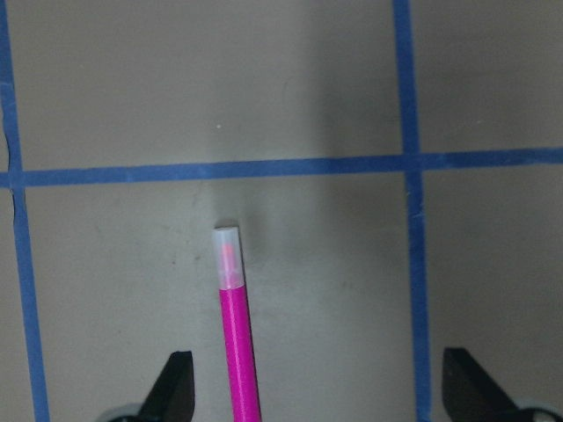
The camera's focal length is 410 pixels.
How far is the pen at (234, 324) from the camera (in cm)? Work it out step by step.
True size ≈ 1.6 cm
Edge pixels: (223, 326), (250, 323)
Apparent size = √((250 − 223)² + (326 − 323)²) = 27 px
Distance = focal length × true size / apparent size = 410 × 1.6 / 27 = 24.3 cm
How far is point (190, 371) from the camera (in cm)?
14.0
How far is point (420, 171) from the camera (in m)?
0.231
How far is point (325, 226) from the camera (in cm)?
23.6
